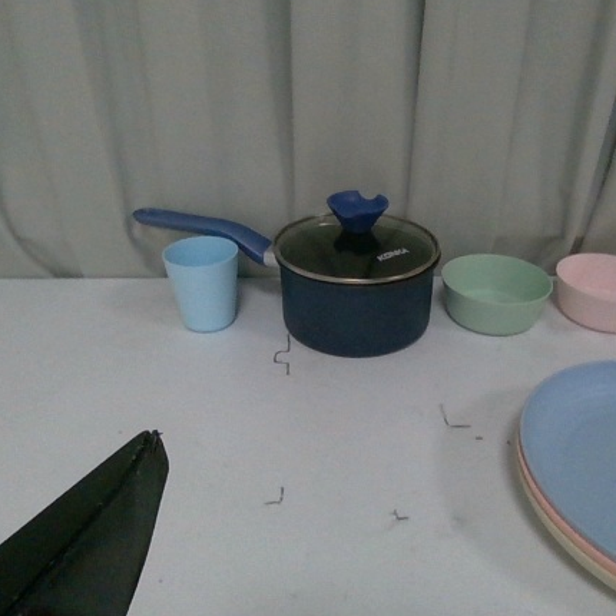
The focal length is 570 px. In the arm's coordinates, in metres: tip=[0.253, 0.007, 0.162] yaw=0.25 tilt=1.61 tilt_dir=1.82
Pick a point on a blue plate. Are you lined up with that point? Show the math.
Blue plate: pixel (585, 419)
Where the gripper would land if lowered straight down: below the image
Gap right in the image ~ 0.206 m
Gap up in the image ~ 0.301 m
Image right, in the arm's axes = (cos(yaw), sin(yaw)) = (cos(0.25), sin(0.25)) = (0.969, 0.247)
Image up, in the arm's axes = (-sin(yaw), cos(yaw)) = (-0.247, 0.969)
Move = gap right * image right + gap up * image up = 0.206 * (0.969, 0.247) + 0.301 * (-0.247, 0.969) = (0.125, 0.343) m
New position = tip + move = (0.253, 0.007) + (0.125, 0.343) = (0.378, 0.350) m
Distance to move = sqrt(0.125**2 + 0.343**2) = 0.365 m
Lined up (within 0.02 m)? 0.365 >= 0.02, so no
